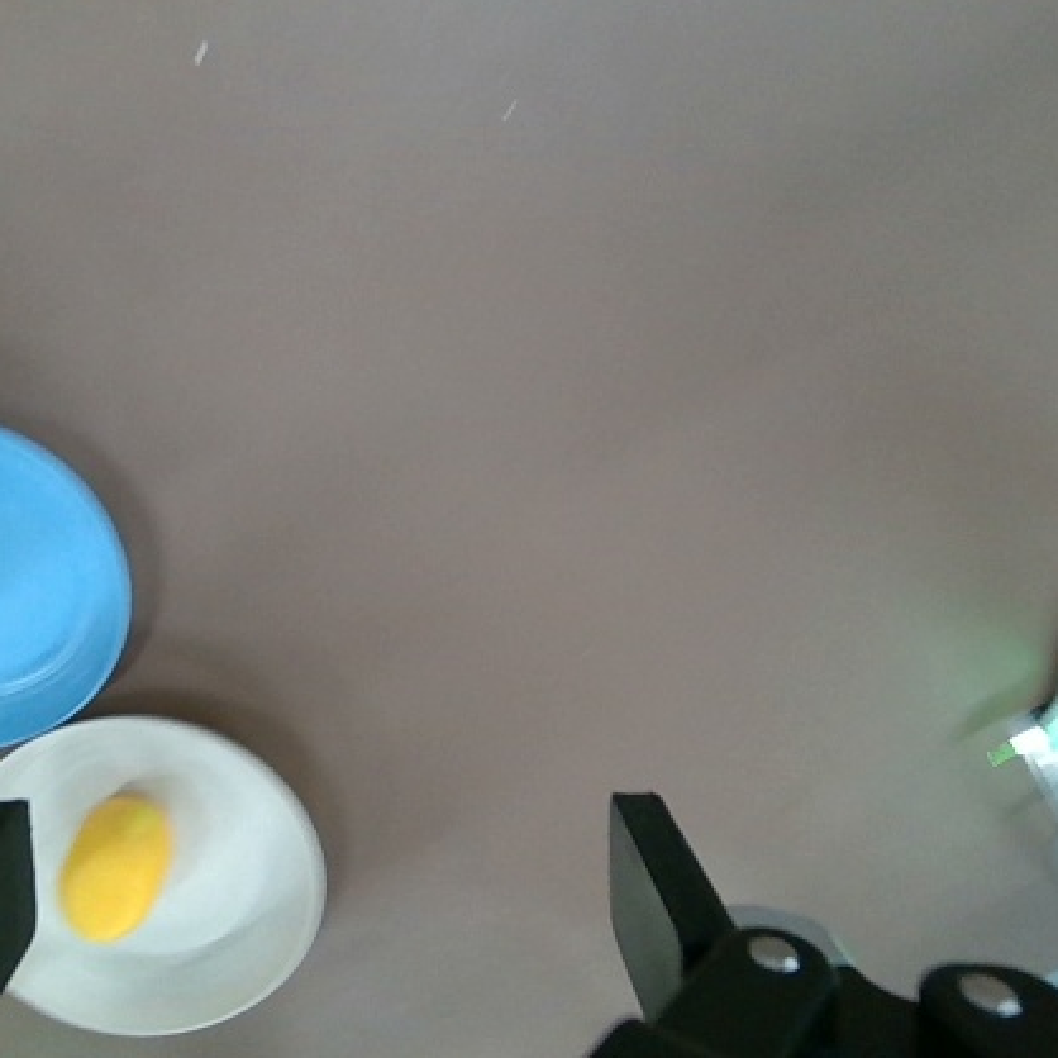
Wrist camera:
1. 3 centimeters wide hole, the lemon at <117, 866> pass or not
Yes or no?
no
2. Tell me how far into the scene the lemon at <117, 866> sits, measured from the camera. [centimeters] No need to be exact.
54 centimeters
